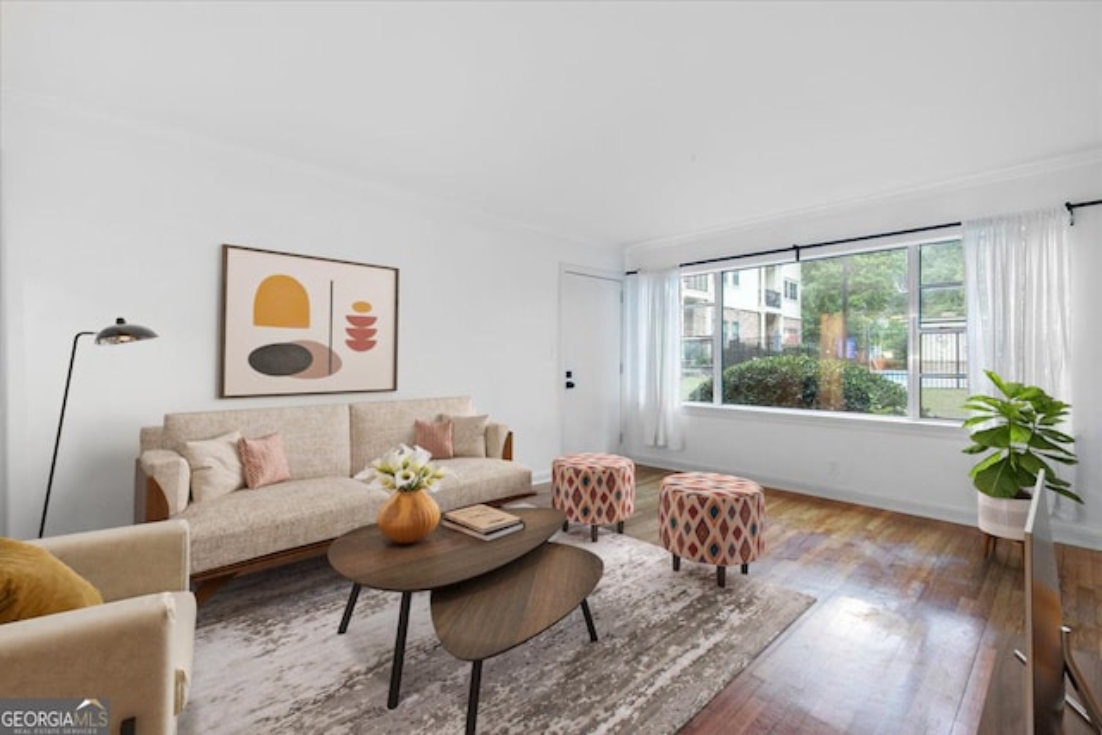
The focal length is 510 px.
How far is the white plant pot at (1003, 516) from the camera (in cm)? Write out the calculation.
Opposite edges: (977, 513), (1027, 520)
Physical size ≈ 30.0 cm
Size in pixels = sqrt((1027 - 977)^2 + (520 - 513)^2) = 50 px
Distance = focal length * physical size / size in pixels = 510 * 30.0 / 50 = 306.0 cm
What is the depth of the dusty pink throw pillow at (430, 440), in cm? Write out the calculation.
Opposite edges: (440, 416), (440, 460)
Physical size ≈ 32.0 cm
Size in pixels = 460 - 416 = 44 px
Distance = focal length * physical size / size in pixels = 510 * 32.0 / 44 = 370.9 cm
